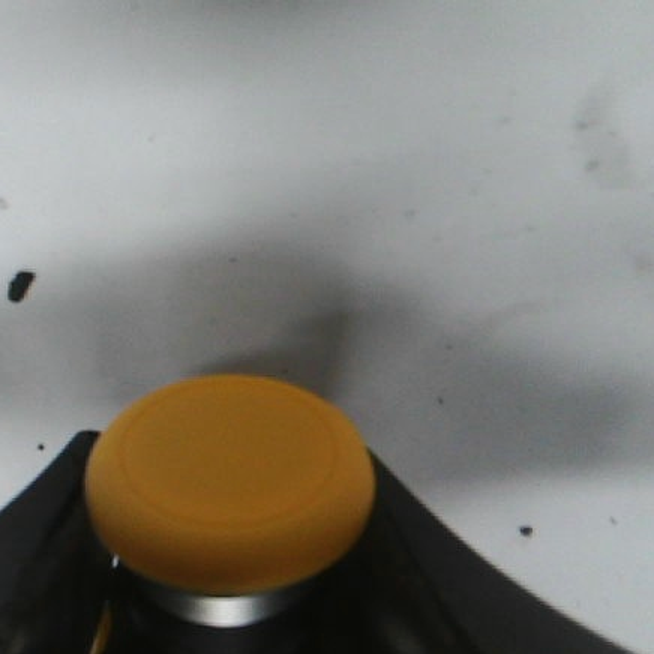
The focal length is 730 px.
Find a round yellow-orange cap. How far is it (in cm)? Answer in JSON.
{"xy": [230, 483], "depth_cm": 9.5}
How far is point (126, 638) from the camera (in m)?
0.101
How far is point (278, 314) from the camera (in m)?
0.125
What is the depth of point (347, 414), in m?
0.134
